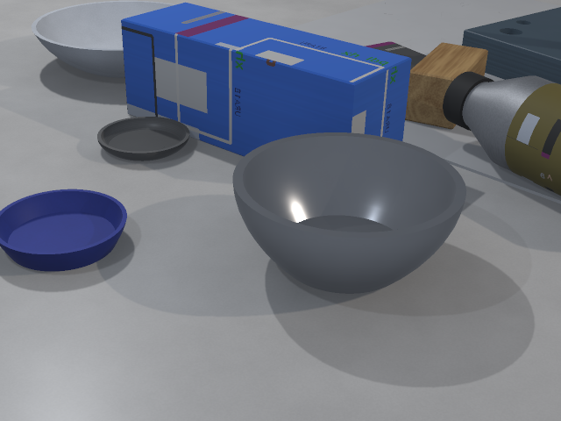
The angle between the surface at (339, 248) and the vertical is 10 deg.
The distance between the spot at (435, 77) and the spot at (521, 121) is 3.3 inches.
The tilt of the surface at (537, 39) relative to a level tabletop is 0 deg.
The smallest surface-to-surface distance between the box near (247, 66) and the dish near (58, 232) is 3.6 inches.
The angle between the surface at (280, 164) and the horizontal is 74 deg.
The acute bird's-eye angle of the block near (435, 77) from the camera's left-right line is 63 deg.
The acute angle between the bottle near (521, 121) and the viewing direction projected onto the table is 35 deg.
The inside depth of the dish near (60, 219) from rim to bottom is 0.3 inches.
